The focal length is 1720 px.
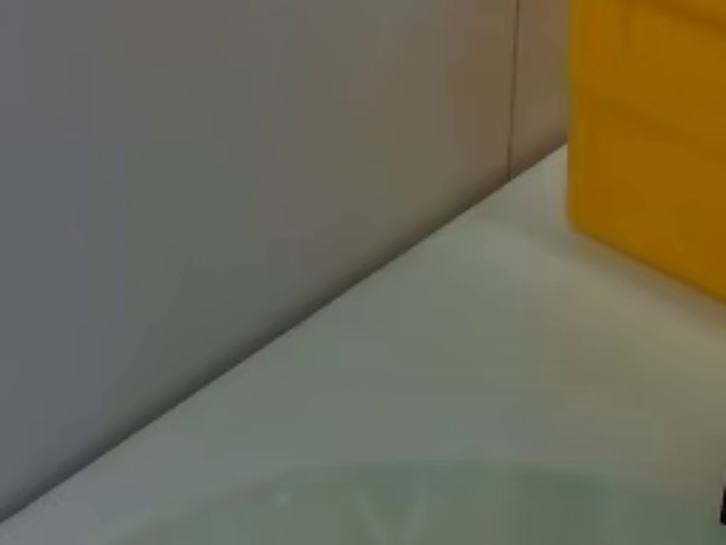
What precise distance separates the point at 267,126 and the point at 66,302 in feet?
0.289

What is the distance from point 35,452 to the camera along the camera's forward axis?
507mm

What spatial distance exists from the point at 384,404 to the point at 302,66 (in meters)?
0.109

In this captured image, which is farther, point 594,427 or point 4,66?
point 594,427

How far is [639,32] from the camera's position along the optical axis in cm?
55.4

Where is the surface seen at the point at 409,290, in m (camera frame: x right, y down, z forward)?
(0.016, 0.006, 0.596)

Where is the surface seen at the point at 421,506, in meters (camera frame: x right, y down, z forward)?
(0.014, 0.058, 0.424)

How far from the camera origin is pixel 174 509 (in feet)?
1.641

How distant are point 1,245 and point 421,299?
17.1 centimetres

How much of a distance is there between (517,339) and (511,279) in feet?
0.116

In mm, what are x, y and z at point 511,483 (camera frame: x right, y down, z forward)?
(37, 52, 424)

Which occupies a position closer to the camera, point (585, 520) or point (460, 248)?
point (585, 520)

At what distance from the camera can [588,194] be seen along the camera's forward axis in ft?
2.000

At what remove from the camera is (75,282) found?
0.494m

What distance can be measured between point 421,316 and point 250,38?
0.393 feet

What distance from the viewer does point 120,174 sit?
0.493m

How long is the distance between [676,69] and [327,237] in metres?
0.129

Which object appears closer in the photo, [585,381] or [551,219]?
[585,381]

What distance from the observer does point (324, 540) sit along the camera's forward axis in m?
0.419

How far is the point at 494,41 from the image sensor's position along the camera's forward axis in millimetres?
623

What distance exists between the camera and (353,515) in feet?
1.382

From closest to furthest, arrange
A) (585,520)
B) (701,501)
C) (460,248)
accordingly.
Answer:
(585,520), (701,501), (460,248)

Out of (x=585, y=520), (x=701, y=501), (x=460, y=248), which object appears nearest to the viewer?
(x=585, y=520)
